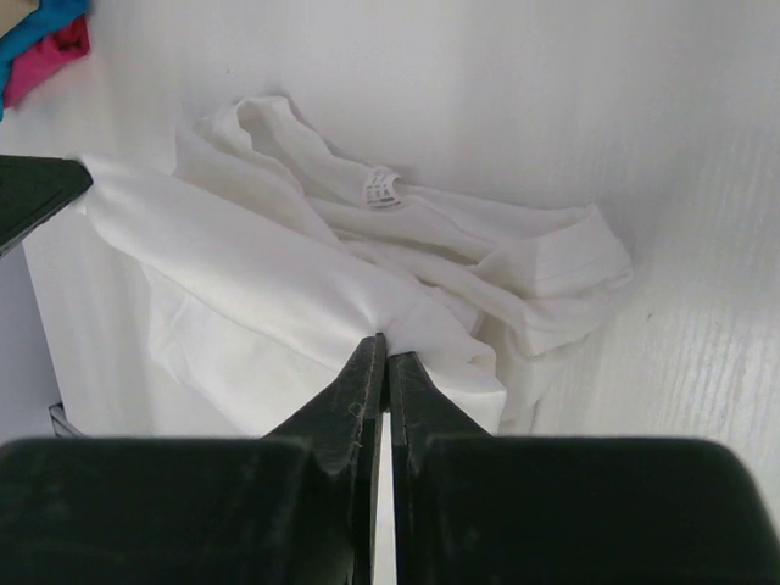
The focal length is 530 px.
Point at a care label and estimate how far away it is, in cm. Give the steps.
Pixel: (384, 200)
Edge pixels: (383, 167), (383, 210)
Size in pixels = 210 - 167 = 43 px
Actual size: about 1.9 cm
Distance from the camera = focal length * actual size / size in pixels = 530 * 1.9 / 43 = 23.4 cm
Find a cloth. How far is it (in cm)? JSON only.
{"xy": [65, 45], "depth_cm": 38.4}
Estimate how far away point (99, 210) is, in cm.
26.0
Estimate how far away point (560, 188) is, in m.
0.199
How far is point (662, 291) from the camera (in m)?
0.186
